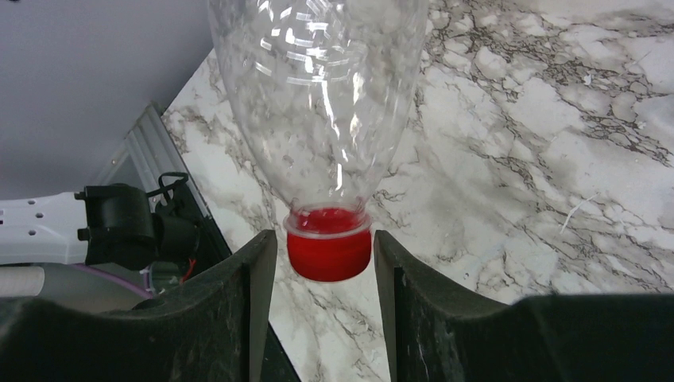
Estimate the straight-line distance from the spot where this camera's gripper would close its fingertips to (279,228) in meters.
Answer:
0.284

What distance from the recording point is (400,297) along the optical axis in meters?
0.089

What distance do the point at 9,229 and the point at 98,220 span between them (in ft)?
0.223

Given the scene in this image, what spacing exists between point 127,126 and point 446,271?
24.11 inches

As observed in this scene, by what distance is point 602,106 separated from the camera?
0.284m

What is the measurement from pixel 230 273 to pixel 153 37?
594 mm

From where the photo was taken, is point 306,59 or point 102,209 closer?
point 306,59

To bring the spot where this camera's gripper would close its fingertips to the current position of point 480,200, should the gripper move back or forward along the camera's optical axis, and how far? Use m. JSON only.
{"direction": "forward", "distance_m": 0.167}

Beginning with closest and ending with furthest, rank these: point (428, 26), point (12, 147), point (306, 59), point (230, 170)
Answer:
1. point (306, 59)
2. point (428, 26)
3. point (230, 170)
4. point (12, 147)

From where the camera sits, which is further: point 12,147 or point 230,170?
point 12,147

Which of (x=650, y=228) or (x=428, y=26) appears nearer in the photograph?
(x=650, y=228)

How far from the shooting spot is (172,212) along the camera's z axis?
0.516m

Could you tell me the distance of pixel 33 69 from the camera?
49.2 centimetres

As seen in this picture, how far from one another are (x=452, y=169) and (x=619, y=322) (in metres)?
0.315

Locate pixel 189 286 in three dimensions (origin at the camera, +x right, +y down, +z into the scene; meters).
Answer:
(-0.038, 0.024, 0.087)

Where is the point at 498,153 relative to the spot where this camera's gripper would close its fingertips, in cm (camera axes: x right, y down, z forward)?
(15.4, -5.5, 16.8)

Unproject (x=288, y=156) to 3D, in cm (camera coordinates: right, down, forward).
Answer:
(-1.9, -1.4, 12.7)

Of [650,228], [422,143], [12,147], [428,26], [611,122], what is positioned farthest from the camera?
[12,147]

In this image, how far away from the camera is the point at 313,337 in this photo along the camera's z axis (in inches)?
14.63

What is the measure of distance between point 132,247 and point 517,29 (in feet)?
1.505

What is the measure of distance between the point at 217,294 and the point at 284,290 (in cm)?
33.7

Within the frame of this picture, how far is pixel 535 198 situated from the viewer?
29.5 centimetres

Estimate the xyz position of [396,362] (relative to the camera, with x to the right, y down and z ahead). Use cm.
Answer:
(1.6, 4.8, 9.8)

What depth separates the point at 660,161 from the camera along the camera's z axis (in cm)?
25.9

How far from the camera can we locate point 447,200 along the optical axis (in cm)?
33.1

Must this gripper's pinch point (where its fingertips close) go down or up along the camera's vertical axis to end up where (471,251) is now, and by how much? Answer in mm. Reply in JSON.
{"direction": "down", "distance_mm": 35}

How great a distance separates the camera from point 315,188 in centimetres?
13.2
